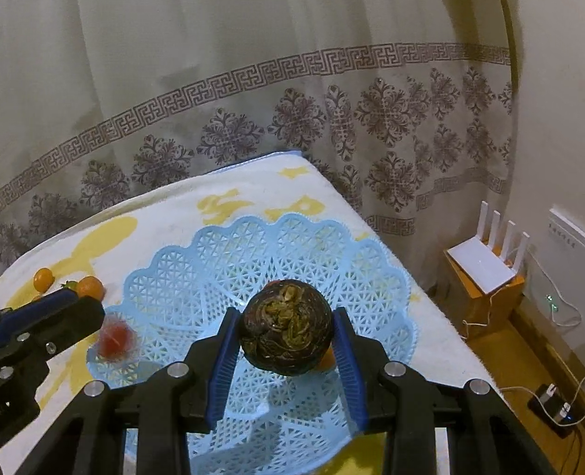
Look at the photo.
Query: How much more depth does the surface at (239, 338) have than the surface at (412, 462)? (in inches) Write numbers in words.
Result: Three inches.
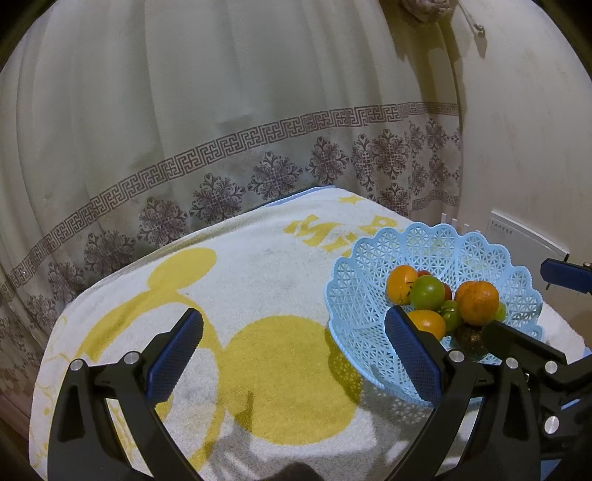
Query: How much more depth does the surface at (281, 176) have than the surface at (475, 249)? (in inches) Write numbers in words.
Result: Fifteen inches.
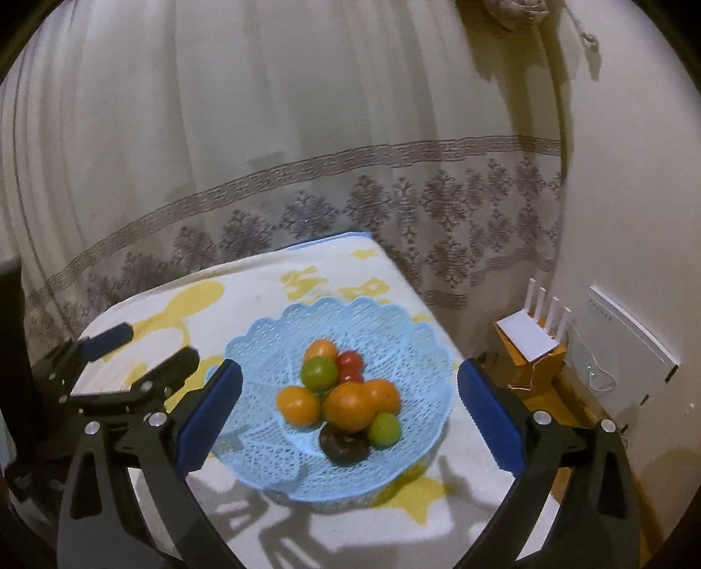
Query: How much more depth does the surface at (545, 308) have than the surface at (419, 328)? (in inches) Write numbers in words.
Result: Twenty-one inches.
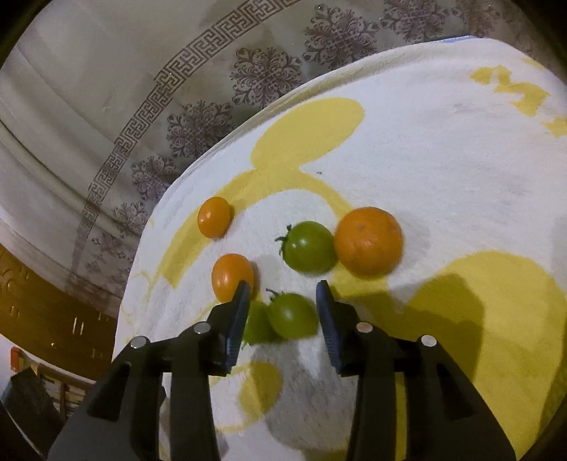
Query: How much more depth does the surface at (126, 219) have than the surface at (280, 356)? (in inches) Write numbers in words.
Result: Twelve inches.
